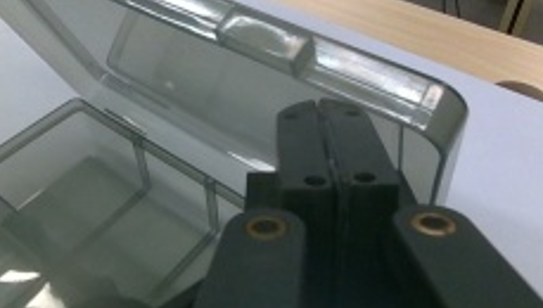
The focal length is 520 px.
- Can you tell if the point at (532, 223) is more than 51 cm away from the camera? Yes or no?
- No.
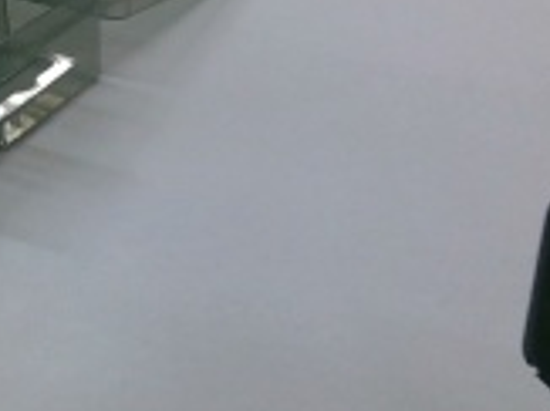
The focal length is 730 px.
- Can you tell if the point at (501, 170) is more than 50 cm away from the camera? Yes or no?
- No.
